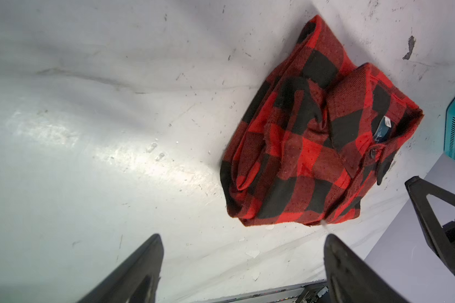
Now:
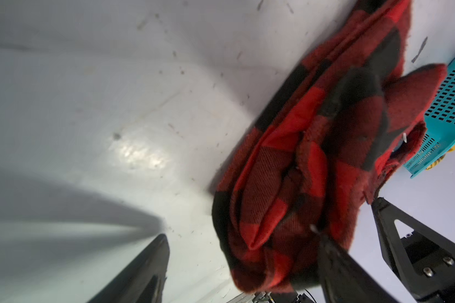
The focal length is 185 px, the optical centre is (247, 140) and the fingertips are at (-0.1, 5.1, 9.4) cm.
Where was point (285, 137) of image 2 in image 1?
[259, 124]
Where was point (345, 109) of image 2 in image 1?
[292, 101]
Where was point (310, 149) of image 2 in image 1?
[270, 127]
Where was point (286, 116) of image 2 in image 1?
[259, 112]
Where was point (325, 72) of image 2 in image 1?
[278, 82]
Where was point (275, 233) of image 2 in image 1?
[256, 185]
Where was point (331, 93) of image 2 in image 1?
[279, 93]
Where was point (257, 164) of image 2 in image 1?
[245, 142]
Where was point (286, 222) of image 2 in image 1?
[261, 178]
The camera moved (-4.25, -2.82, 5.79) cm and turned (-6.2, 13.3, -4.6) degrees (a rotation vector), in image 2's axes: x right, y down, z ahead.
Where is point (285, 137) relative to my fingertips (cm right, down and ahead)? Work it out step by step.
In image 1: (259, 124)
Lens distortion: small
Corrected for the turn = (259, 124) rotated by (6.2, -13.3, 4.6) degrees = (218, 102)
Disparity in x = 218 - 285 = -67 px
Pixels from centre = 218 - 247 = -29 px
Depth = (focal length * move right - pixels from centre * move ahead) / disparity = (185 * (-4.25) - (-29) * 5.79) / (-67) = (-786.25 - (-167.91)) / (-67) = -618.34 / (-67) = 9.2 cm
Right of the camera = (x - centre x) * depth / focal length = (285 - 247) * 9.2 / 185 = 1.9 cm
Down from the camera = (y - centre y) * depth / focal length = (137 - 140) * 9.2 / 185 = -0.1 cm
From the fingertips = (right, down, depth) - fingertips = (1.9, -0.1, 9.2) - (-0.1, 5.1, 9.4) = (2.0, -5.2, -0.2) cm
Is that point where the fingertips would close? no
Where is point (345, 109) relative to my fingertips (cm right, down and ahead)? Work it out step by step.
In image 1: (292, 101)
Lens distortion: small
Corrected for the turn = (292, 101) rotated by (6.2, -13.3, 4.6) degrees = (253, 83)
Disparity in x = 253 - 345 = -92 px
Pixels from centre = 253 - 247 = 6 px
Depth = (focal length * move right - pixels from centre * move ahead) / disparity = (185 * (-4.25) - 6 * 5.79) / (-92) = (-786.25 - 34.74) / (-92) = -820.99 / (-92) = 8.9 cm
Right of the camera = (x - centre x) * depth / focal length = (345 - 247) * 8.9 / 185 = 4.7 cm
Down from the camera = (y - centre y) * depth / focal length = (109 - 140) * 8.9 / 185 = -1.5 cm
From the fingertips = (right, down, depth) - fingertips = (4.7, -1.5, 8.9) - (-0.1, 5.1, 9.4) = (4.8, -6.6, -0.5) cm
Is that point where the fingertips would close? no
